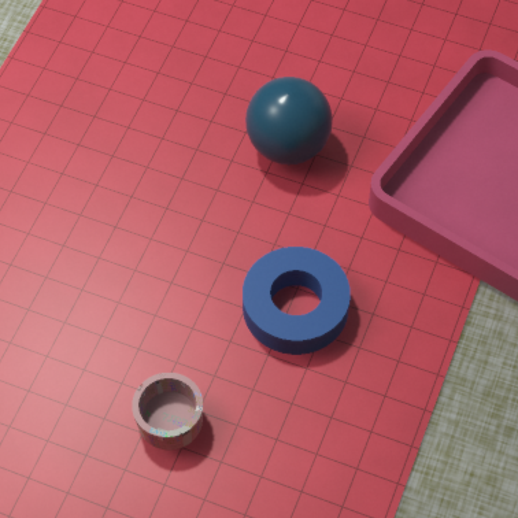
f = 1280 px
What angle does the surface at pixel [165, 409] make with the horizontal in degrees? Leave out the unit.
0
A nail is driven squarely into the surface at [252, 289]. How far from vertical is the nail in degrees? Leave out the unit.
0
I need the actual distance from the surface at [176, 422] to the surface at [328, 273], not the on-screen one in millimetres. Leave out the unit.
133
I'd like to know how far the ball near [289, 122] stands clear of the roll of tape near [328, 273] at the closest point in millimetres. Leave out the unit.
62
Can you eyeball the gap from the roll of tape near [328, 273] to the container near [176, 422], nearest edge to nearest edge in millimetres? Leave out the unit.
54
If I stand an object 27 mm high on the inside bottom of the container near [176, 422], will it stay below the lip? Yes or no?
No.
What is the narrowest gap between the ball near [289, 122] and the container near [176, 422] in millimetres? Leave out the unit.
164
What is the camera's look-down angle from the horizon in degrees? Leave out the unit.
59
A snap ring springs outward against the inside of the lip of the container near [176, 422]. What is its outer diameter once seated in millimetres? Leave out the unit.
34
